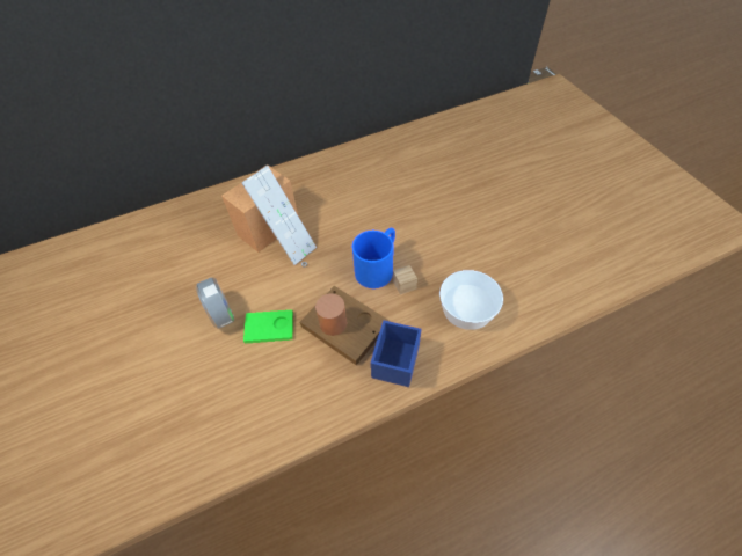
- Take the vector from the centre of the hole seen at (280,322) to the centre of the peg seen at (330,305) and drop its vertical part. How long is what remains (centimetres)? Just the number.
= 9
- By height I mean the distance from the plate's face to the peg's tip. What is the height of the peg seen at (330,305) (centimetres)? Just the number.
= 6
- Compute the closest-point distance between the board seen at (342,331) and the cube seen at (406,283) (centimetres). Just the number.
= 6
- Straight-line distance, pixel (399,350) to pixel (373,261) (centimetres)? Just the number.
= 16
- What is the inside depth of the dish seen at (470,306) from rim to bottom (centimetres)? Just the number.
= 3
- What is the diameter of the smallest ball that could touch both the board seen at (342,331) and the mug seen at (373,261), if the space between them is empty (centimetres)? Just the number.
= 4
